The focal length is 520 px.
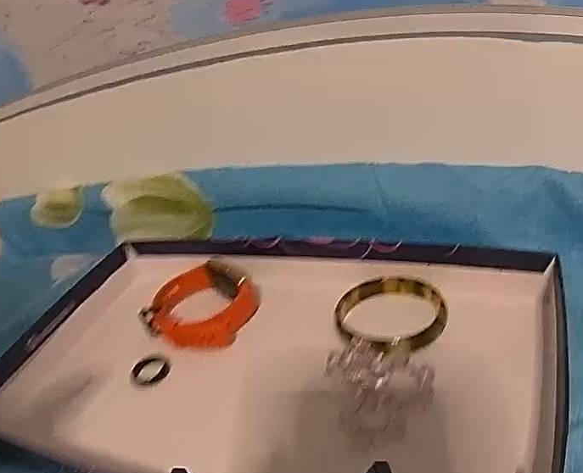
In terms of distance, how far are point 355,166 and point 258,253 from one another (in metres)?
0.10

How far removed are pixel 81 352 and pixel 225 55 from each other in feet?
0.80

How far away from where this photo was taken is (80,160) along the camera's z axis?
1.643ft

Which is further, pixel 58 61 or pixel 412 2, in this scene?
pixel 58 61

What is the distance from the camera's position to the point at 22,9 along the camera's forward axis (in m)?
0.43

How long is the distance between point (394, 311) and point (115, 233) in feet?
1.01

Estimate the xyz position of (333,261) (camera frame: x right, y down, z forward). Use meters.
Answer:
(0.026, 0.015, 0.317)

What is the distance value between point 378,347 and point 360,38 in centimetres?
21.4

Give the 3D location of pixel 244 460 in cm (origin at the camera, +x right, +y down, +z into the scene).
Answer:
(-2.0, 9.8, 21.2)

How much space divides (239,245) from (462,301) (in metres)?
0.15

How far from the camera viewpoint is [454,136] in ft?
1.14

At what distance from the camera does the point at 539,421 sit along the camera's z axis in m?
0.20

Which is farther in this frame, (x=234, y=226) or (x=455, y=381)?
(x=234, y=226)

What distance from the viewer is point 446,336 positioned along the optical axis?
259 mm

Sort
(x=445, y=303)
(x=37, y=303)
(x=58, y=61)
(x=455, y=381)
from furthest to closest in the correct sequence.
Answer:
(x=58, y=61) > (x=37, y=303) > (x=445, y=303) > (x=455, y=381)

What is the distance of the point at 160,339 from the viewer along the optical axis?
1.005ft

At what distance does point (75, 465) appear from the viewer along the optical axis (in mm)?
189

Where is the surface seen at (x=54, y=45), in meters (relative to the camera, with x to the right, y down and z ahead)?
(-0.219, -0.194, 0.441)

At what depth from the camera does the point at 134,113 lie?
448 millimetres

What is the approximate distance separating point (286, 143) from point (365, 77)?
0.09 meters

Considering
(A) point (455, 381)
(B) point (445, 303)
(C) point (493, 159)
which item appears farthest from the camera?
(C) point (493, 159)

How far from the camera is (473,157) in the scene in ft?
1.14
